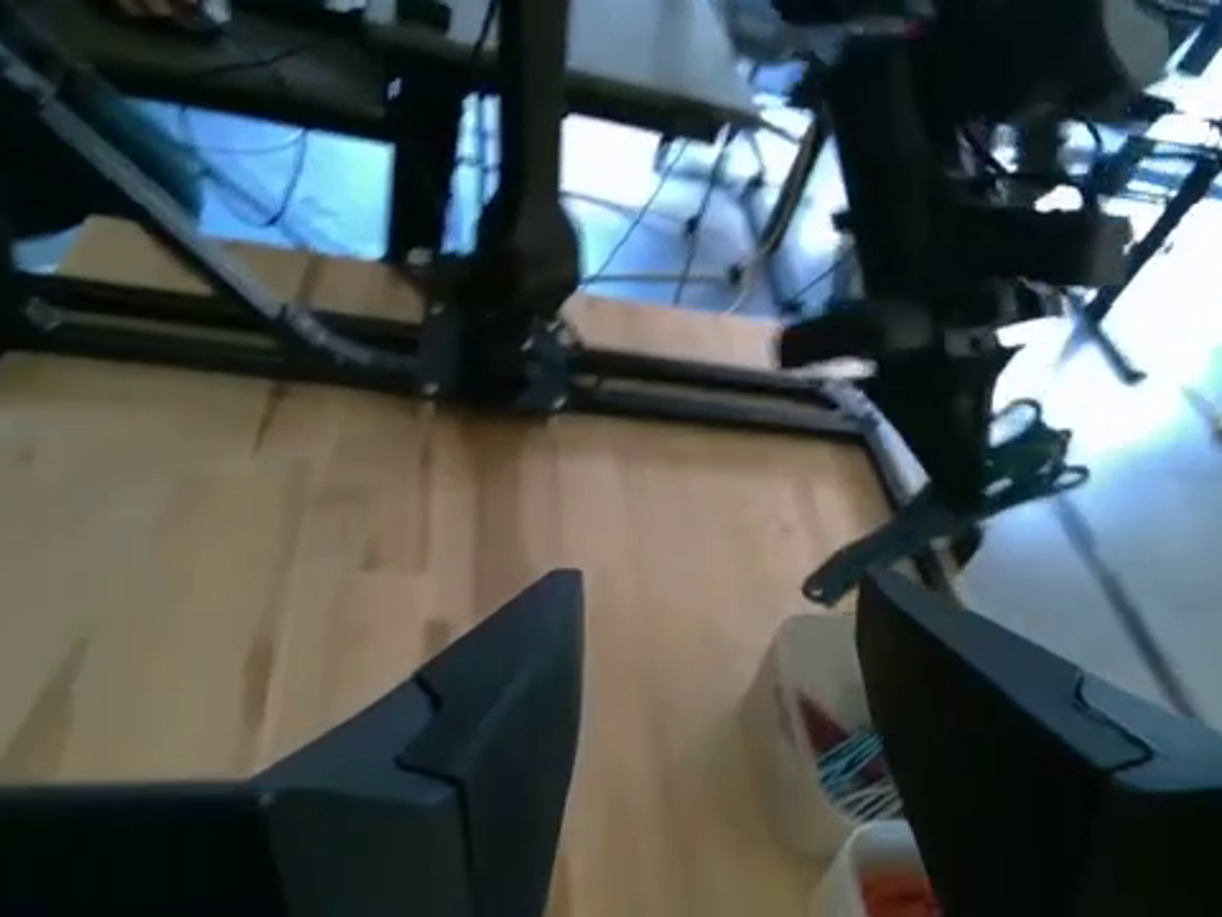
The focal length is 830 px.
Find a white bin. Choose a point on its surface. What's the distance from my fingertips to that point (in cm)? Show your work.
Where the fingertips would meet: pixel (734, 601), depth ≈ 10.9 cm
White bin: pixel (810, 638), depth ≈ 55.5 cm
Forward = object depth - fingertip depth = 55.5 - 10.9 = 44.6 cm
Right of the fingertips ≈ 9.4 cm
Down from the fingertips ≈ 10.1 cm
Total distance = sqrt(forward^2 + right^2 + down^2) = sqrt(44.6^2 + 9.4^2 + 10.1^2) = 46.7 cm
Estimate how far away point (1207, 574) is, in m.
2.30
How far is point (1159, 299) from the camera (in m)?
3.63
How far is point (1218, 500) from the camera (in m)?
2.59
